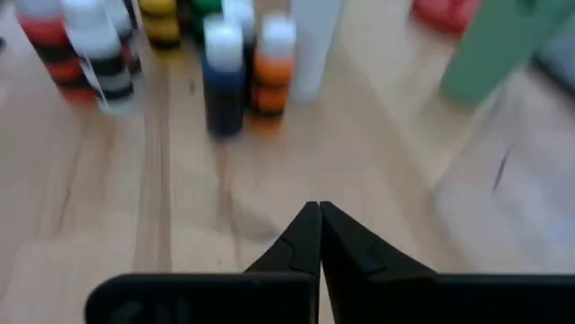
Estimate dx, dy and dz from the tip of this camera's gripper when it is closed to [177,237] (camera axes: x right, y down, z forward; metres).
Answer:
(-0.091, 0.035, 0.102)

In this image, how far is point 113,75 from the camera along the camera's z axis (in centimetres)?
24.3

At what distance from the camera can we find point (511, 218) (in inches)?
10.65

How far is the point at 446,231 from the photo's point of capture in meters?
0.25

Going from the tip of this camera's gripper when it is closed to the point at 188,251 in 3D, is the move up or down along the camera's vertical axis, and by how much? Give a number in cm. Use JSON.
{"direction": "down", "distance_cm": 4.4}

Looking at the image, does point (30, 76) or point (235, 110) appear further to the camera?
point (30, 76)

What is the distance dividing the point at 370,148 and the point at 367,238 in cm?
23.4

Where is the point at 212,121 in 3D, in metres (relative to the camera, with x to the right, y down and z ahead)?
(-0.066, -0.037, 0.254)

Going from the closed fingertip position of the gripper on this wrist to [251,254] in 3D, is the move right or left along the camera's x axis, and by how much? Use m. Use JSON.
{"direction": "left", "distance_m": 0.038}

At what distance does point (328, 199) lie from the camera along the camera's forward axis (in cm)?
25.2

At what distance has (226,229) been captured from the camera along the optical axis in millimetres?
221

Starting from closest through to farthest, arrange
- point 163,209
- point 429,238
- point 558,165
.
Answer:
point 163,209, point 429,238, point 558,165

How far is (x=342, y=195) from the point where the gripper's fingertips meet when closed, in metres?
0.15

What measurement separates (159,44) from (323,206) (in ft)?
0.96

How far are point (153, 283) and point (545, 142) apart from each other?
1.491 feet

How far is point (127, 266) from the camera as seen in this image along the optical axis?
0.19 m

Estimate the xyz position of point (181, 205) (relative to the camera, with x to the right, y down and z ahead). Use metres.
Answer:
(-0.083, 0.032, 0.227)

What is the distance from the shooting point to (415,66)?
40.8 cm

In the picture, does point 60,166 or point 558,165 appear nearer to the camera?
point 60,166

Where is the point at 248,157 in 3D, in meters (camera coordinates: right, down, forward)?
(-0.036, -0.006, 0.265)

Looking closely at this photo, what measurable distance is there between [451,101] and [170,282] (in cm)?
41.3

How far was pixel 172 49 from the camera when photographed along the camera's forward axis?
318mm

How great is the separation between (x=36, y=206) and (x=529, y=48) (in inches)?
18.09

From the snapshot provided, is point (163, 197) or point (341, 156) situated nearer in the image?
point (163, 197)

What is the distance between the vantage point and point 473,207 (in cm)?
27.1

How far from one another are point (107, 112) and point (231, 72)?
0.14m

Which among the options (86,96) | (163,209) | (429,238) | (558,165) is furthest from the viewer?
(558,165)
